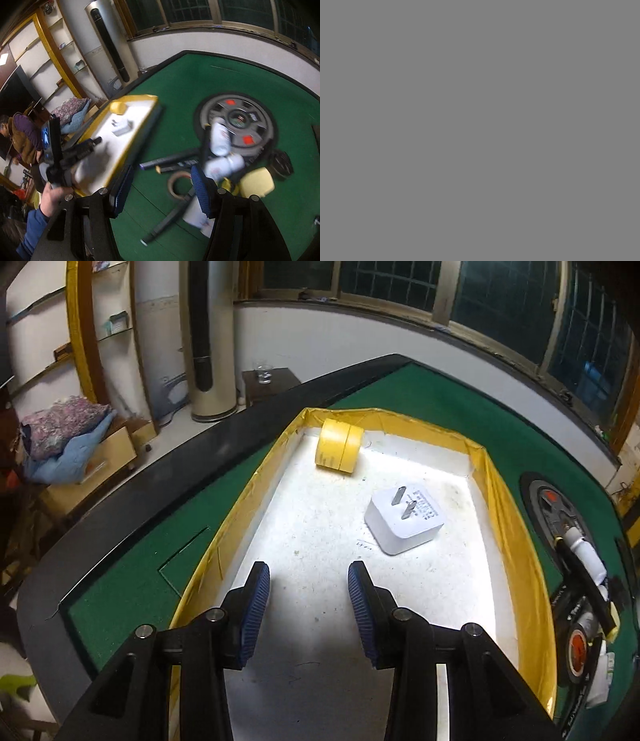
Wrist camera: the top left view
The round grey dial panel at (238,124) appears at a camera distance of 9.1in.
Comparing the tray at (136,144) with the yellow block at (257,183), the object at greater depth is the tray.
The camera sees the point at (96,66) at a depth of 57.6in.
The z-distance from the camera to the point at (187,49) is 43.9in.
